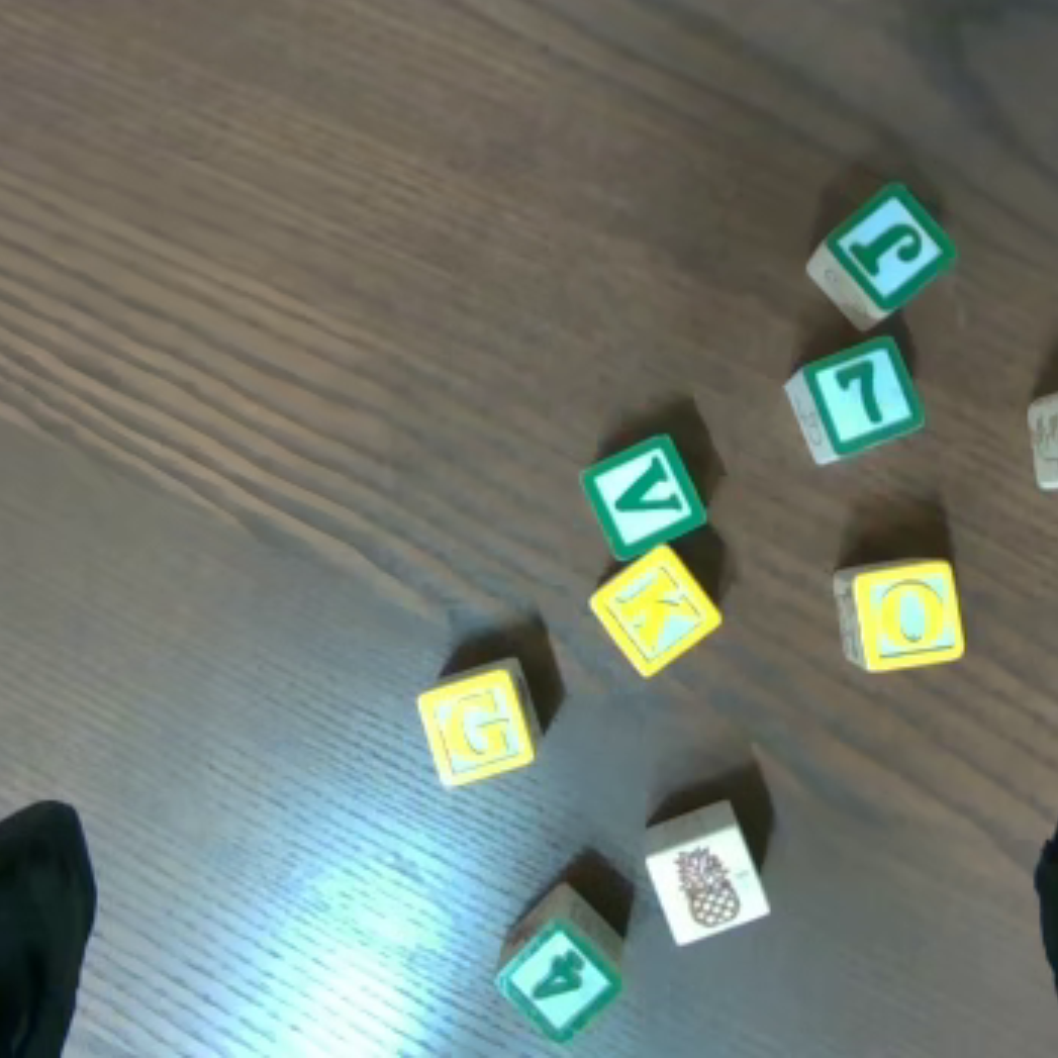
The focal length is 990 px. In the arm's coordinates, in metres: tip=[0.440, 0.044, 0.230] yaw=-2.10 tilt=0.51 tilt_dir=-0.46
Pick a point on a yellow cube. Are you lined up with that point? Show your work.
Yellow cube: pixel (659, 616)
Where the gripper would land: (580, 650)
Error right in the image ~ 0.024 m
Error up in the image ~ 0.013 m
Image right, in the arm's axes = (cos(yaw), sin(yaw)) = (cos(-2.10), sin(-2.10)) = (-0.505, -0.863)
Image up, in the arm's axes = (-sin(yaw), cos(yaw)) = (0.863, -0.505)
Move = error right * image right + error up * image up = 0.024 * (-0.505, -0.863) + 0.013 * (0.863, -0.505) = (-0.001, -0.027) m
Goal = tip + move = (0.440, 0.044) + (-0.001, -0.027) = (0.439, 0.017) m
Length of the move = sqrt((-0.001)**2 + (-0.027)**2) = 0.027 m
Lined up (within 0.02 m)? 0.027 >= 0.02, so no
